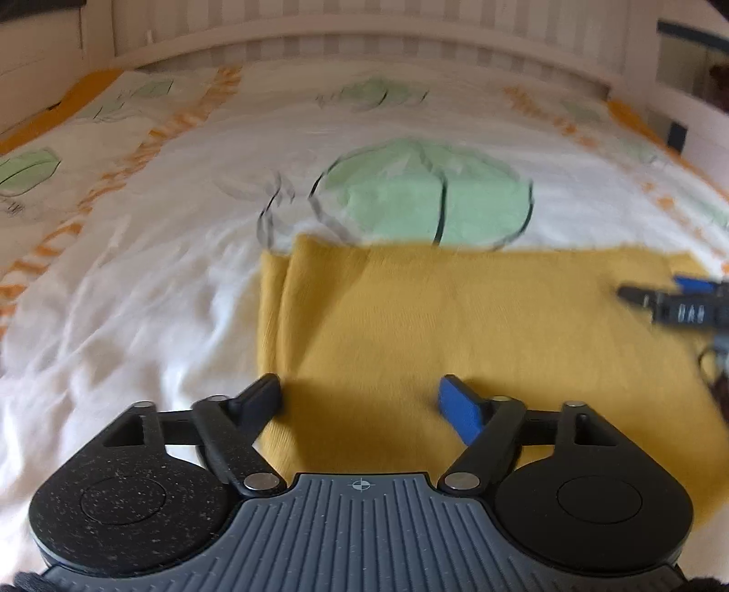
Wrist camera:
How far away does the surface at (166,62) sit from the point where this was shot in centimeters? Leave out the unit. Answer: 76.1
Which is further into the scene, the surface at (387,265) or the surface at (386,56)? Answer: surface at (386,56)
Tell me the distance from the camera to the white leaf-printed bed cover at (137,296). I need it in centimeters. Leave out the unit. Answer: 19.9
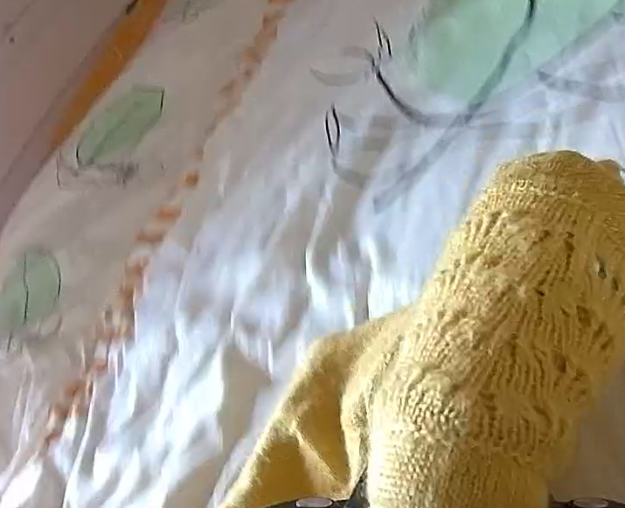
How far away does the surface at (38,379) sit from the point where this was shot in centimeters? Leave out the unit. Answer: 66.8
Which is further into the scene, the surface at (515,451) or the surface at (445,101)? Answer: surface at (445,101)
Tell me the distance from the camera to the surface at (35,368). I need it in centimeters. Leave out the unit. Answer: 68.2
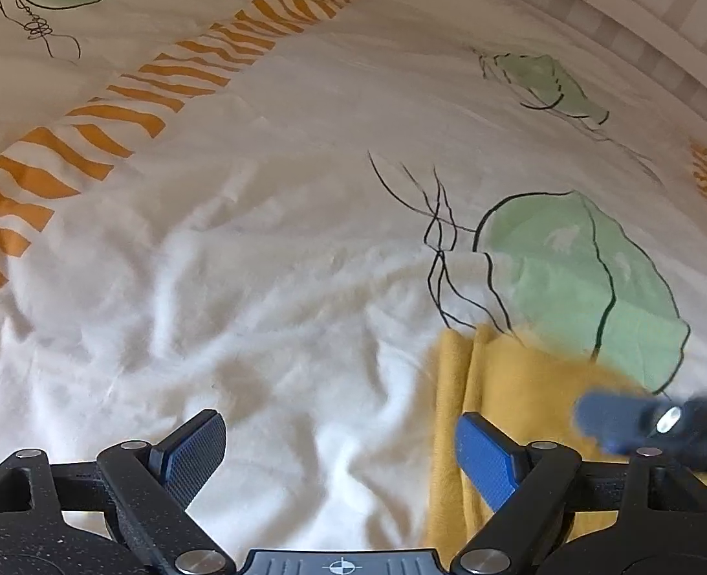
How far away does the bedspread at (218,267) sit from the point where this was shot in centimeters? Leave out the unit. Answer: 26.5
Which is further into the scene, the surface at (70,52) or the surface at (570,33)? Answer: surface at (570,33)
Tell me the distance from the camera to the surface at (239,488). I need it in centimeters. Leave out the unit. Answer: 18.8
